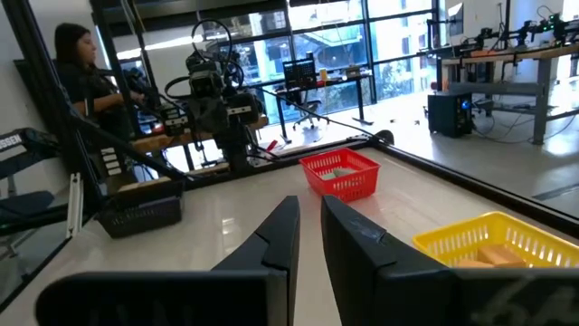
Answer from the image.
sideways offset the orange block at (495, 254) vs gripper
19.8 centimeters to the right
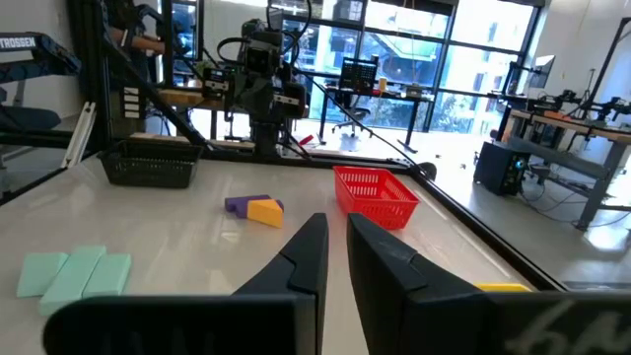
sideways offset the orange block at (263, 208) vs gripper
8.5 centimeters to the left
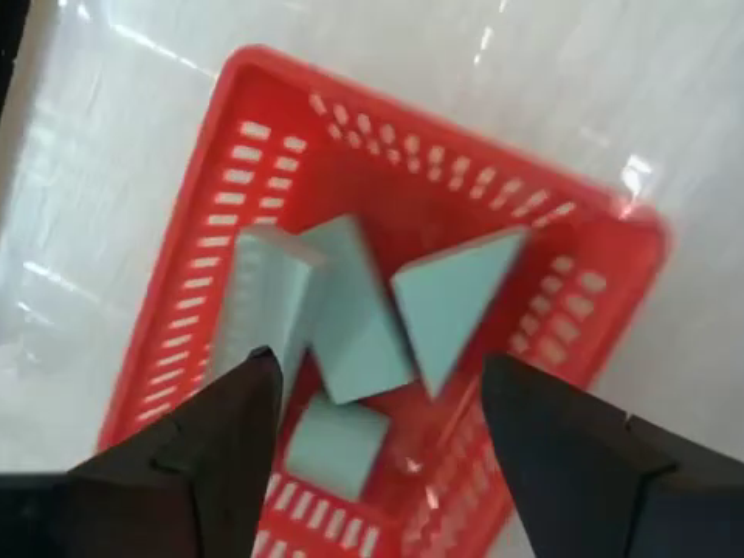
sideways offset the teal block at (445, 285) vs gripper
2.2 centimeters to the right
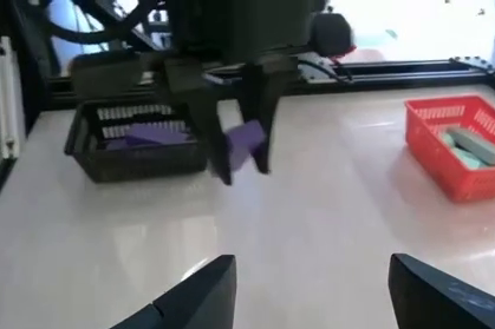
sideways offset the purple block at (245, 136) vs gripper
3.8 centimeters to the left
